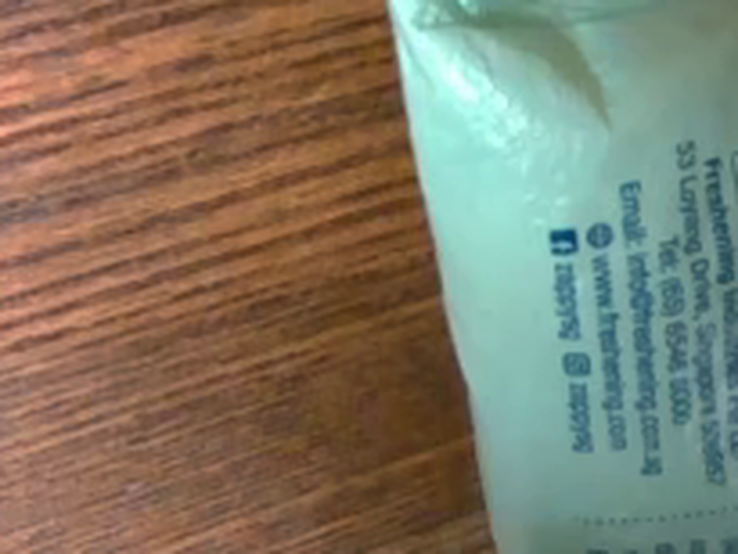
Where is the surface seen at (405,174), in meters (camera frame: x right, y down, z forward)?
(0.003, -0.008, 0.098)

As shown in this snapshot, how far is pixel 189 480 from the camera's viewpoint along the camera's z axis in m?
0.105

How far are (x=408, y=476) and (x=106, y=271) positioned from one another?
3.2 cm

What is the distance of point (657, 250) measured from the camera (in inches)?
2.84

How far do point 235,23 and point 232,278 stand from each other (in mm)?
20

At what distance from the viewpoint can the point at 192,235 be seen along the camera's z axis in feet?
0.319

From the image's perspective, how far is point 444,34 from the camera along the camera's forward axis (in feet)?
0.228

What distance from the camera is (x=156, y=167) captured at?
0.311 feet

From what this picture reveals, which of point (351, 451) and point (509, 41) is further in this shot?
point (351, 451)

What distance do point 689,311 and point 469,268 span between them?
0.047 feet

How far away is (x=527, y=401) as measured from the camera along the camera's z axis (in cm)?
7.7

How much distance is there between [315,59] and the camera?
0.306 feet

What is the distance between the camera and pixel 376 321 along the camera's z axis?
10.3 cm

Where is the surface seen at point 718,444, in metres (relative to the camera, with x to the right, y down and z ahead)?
(0.024, 0.011, 0.077)

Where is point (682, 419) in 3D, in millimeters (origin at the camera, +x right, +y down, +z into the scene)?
(21, 10, 76)

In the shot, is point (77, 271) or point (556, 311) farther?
point (77, 271)

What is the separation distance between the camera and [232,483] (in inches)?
4.19

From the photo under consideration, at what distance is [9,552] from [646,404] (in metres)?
0.057

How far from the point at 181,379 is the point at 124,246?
0.48 inches
